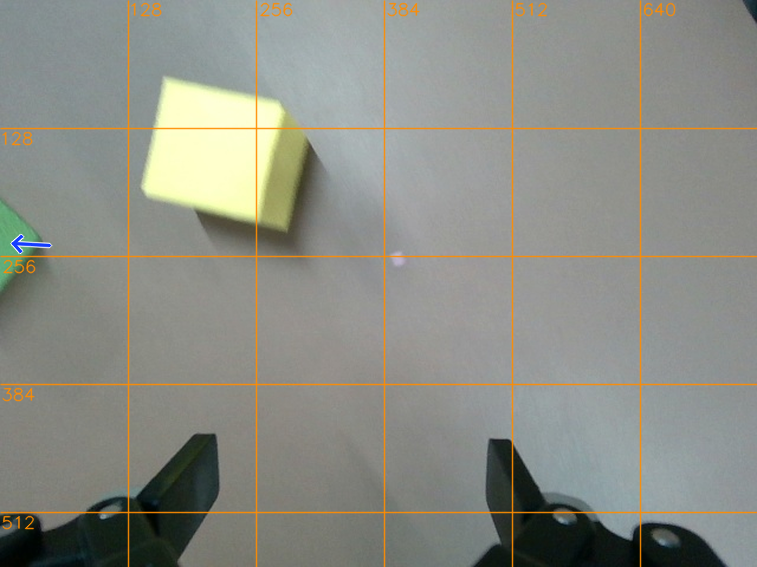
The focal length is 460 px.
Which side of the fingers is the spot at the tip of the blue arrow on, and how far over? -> Close to 0.225 m left.
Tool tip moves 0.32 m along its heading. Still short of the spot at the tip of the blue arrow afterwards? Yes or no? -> No
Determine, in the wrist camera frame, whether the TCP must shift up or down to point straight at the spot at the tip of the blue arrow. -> Up, in the image.
